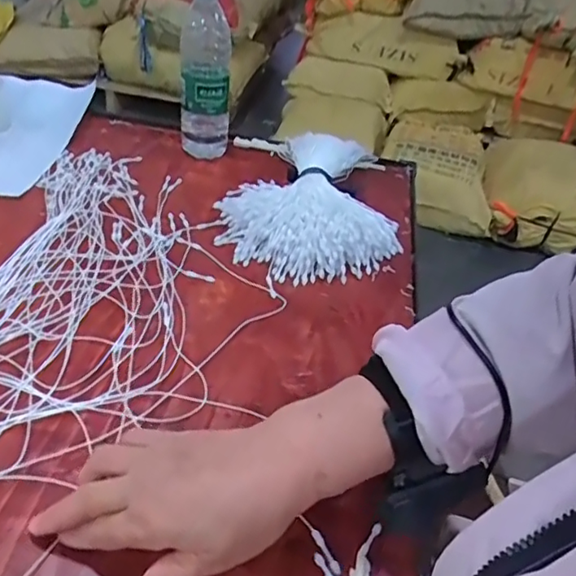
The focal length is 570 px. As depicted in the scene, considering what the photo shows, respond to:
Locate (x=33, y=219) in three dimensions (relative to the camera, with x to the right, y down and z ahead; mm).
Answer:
(-282, -76, 630)

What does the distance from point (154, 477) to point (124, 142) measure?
57.7 cm

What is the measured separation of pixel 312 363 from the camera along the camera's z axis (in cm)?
49.9

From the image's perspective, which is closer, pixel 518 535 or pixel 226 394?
pixel 518 535

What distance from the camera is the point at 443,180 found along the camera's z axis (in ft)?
6.444

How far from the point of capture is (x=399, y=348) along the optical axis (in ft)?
1.156

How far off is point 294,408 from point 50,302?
292mm

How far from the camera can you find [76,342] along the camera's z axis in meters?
0.492

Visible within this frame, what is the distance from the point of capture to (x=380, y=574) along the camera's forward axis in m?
0.364

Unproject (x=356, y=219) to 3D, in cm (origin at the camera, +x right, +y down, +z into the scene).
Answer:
(7.4, -7.4, 61.4)

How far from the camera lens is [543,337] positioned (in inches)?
12.89

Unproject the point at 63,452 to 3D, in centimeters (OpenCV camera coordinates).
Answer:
(-16.1, 11.8, 40.7)

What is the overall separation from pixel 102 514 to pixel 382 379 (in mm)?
185

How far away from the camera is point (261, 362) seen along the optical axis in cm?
49.5

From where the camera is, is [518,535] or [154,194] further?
[154,194]

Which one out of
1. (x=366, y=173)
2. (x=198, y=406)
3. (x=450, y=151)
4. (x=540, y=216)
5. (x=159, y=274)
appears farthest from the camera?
(x=450, y=151)

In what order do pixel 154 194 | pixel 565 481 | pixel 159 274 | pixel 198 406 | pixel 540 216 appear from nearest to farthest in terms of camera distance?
pixel 565 481
pixel 198 406
pixel 159 274
pixel 154 194
pixel 540 216

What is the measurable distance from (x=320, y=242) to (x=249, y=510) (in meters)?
0.324

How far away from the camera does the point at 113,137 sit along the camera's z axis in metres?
0.805

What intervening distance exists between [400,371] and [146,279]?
12.21 inches

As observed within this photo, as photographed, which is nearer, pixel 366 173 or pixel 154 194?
pixel 154 194

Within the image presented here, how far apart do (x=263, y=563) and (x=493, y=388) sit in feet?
0.600

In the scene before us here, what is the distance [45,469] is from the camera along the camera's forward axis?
0.396 metres
